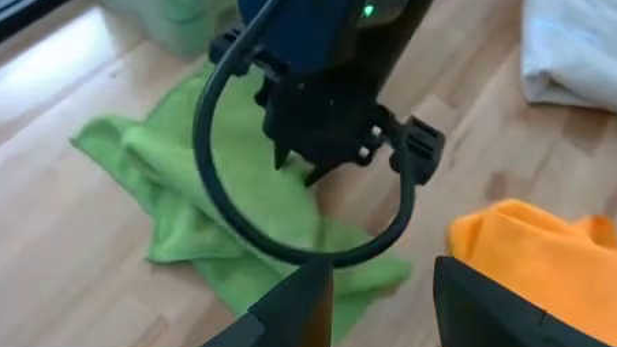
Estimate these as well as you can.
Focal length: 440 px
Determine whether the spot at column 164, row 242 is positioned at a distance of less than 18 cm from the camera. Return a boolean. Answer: false
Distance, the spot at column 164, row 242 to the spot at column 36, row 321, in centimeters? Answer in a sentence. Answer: The straight-line distance between the spot at column 164, row 242 and the spot at column 36, row 321 is 10.4 cm.
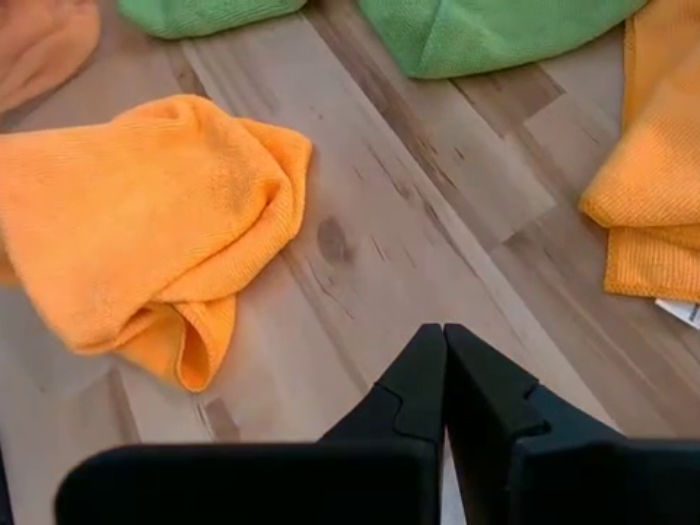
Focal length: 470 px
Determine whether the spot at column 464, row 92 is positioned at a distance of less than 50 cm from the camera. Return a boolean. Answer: true
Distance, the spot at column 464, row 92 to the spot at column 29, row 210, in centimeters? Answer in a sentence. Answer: The straight-line distance between the spot at column 464, row 92 and the spot at column 29, row 210 is 25.9 cm.
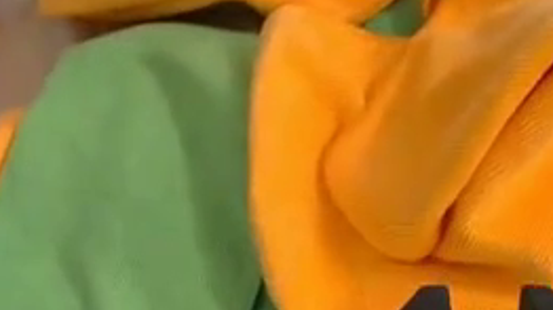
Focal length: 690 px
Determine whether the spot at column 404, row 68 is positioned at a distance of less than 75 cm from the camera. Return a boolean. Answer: true
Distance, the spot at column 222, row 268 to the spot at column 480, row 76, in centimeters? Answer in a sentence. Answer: The straight-line distance between the spot at column 222, row 268 and the spot at column 480, row 76 is 14.9 cm.
